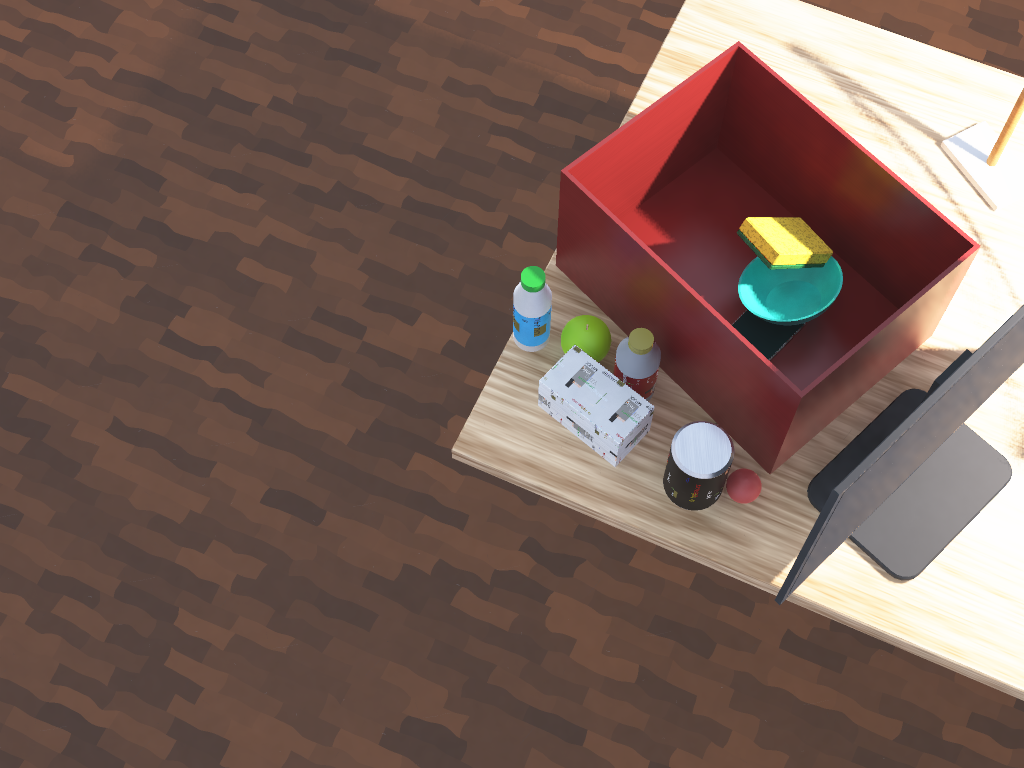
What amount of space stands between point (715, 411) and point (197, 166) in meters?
1.624

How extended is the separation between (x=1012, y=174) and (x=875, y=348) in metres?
0.460

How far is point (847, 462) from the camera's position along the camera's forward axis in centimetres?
180.6

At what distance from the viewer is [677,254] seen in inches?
76.64

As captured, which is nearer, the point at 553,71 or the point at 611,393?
the point at 611,393

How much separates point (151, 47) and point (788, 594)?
7.097ft

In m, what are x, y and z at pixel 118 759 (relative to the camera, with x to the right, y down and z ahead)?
(-0.681, 0.650, 2.520)

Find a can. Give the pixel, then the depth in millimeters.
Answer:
(698, 465), 1695 millimeters

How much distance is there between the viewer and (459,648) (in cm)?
260.8

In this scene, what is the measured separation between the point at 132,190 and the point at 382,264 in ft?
1.832

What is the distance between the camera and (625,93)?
3.154 meters

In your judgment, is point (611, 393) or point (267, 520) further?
point (267, 520)

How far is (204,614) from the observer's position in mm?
2636

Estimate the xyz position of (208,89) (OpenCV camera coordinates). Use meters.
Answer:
(-0.658, -0.638, 3.157)

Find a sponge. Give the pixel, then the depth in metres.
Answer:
(784, 242), 1.818 metres

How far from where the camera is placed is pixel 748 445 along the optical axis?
5.924 ft

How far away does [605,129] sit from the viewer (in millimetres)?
3111

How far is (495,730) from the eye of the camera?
2.543 m

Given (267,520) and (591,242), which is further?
(267,520)
